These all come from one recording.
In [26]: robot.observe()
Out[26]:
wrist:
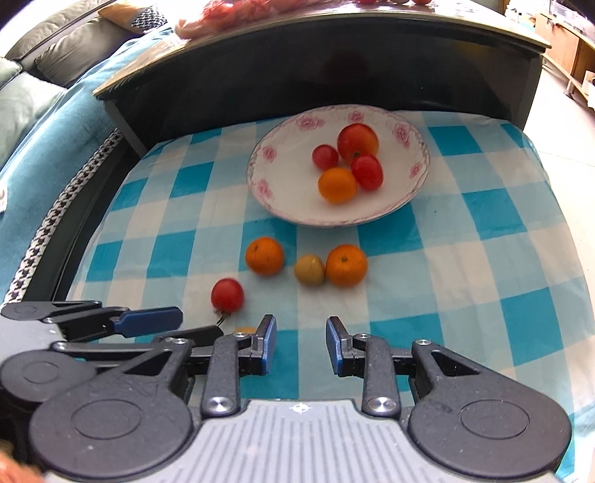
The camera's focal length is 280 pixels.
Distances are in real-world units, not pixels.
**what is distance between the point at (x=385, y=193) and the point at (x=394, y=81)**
16.2 cm

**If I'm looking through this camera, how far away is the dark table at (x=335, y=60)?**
26.0 cm

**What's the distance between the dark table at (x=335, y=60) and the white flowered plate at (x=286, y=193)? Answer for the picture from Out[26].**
17.6 cm

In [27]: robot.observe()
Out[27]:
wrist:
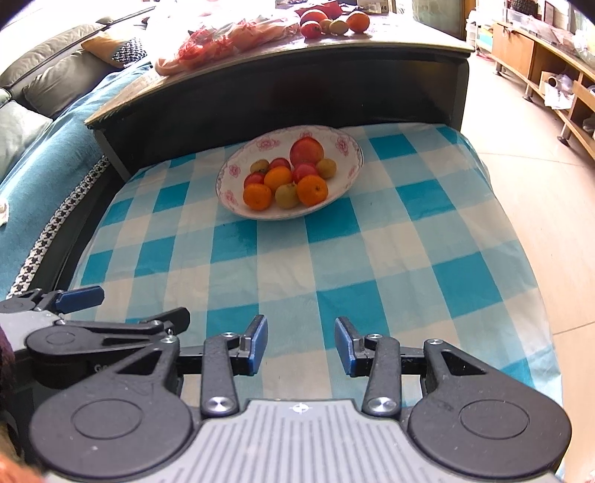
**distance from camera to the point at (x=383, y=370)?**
7.2 cm

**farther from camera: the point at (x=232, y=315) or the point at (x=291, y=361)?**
the point at (x=232, y=315)

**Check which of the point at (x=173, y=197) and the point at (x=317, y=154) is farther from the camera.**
the point at (x=173, y=197)

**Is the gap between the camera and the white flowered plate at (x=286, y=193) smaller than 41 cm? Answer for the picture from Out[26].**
yes

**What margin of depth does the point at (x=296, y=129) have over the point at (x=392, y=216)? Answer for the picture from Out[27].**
8.4 cm

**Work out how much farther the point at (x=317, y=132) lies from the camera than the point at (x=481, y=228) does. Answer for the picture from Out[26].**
9.3 cm

